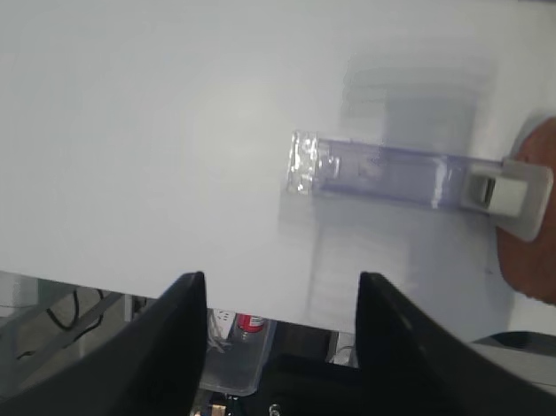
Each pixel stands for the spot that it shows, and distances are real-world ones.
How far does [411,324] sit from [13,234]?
12.15 inches

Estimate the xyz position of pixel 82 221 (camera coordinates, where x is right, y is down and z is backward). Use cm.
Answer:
(-13.5, 0.9, -30.2)

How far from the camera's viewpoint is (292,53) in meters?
0.27

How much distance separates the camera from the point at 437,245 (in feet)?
0.91

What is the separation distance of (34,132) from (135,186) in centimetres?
7.8

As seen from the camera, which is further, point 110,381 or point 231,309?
point 231,309

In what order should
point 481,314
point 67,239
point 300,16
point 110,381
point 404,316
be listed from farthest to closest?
point 67,239, point 481,314, point 300,16, point 404,316, point 110,381

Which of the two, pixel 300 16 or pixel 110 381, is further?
pixel 300 16

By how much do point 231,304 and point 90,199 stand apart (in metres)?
0.12

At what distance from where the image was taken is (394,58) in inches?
10.17

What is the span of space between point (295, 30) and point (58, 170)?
0.18 m

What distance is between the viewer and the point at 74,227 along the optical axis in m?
0.30

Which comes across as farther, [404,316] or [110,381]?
[404,316]

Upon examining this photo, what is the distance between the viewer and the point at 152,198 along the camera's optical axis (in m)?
0.29

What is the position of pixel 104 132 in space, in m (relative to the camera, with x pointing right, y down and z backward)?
(-0.116, -0.051, -0.289)

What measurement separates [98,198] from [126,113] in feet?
0.20

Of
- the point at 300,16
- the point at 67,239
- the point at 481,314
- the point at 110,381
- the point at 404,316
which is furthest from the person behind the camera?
the point at 67,239

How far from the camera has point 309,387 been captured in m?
0.30

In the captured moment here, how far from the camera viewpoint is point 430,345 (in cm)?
8.1

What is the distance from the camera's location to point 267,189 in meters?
0.28

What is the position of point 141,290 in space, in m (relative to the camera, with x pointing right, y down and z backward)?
(-0.095, 0.058, -0.307)

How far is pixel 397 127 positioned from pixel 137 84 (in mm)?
169

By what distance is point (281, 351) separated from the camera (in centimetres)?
32.1
